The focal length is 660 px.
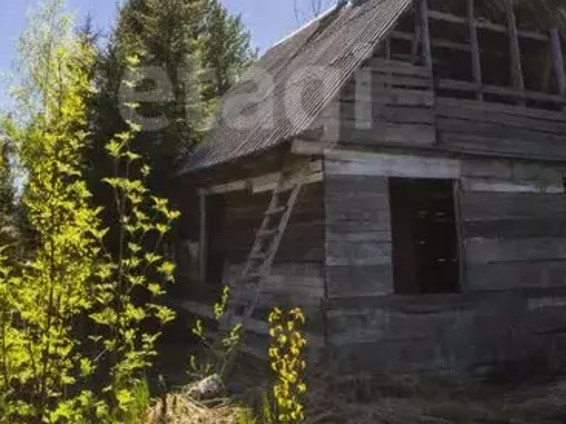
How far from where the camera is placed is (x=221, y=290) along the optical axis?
40.0ft

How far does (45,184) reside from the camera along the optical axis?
3.90m

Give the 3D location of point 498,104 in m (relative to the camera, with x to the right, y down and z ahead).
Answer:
(3.60, -1.89, 11.11)

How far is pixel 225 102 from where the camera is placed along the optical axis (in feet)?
51.1

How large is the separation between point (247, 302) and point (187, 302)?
9.98 feet

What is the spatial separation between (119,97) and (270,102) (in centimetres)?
307

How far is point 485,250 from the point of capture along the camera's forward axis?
10592mm

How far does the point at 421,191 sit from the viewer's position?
45.6 ft

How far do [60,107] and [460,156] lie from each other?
25.2ft

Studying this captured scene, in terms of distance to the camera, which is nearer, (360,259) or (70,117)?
(70,117)

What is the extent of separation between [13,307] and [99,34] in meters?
11.4

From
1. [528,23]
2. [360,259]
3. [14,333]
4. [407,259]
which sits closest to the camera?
[14,333]

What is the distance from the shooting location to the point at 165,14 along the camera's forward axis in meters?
14.0

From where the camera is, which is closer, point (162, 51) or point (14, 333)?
point (14, 333)

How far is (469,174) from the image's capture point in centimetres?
1063

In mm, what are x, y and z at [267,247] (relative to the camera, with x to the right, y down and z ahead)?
(-275, 472, 10700)

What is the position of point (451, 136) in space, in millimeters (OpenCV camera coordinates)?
(2618, -1265, 10439)

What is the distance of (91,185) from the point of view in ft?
42.3

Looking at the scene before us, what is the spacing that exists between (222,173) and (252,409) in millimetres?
5103

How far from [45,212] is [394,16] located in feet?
23.6

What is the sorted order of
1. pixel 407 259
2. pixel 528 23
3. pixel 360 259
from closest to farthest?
pixel 360 259, pixel 528 23, pixel 407 259

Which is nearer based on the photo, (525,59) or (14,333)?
(14,333)

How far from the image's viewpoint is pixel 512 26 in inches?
438
